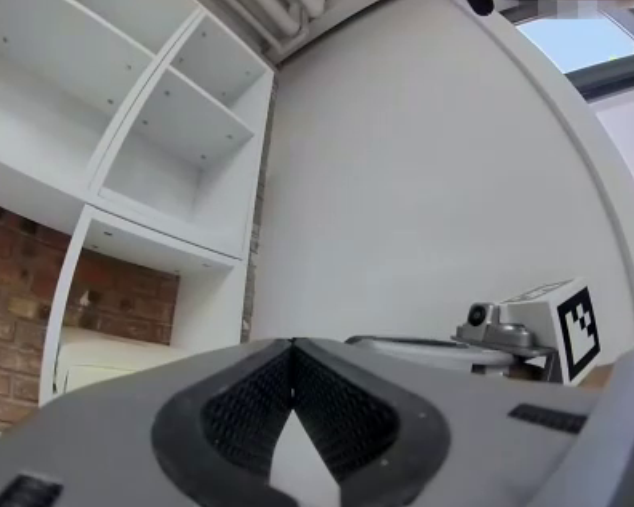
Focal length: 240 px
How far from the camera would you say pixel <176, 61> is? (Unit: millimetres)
around 572 mm
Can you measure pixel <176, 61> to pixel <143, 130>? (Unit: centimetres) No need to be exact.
around 32 cm
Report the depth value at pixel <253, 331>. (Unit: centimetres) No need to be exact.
around 89 cm
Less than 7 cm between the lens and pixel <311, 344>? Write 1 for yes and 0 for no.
0
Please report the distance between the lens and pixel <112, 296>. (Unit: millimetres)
around 488 mm
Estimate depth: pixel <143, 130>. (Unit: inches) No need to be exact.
around 20 in
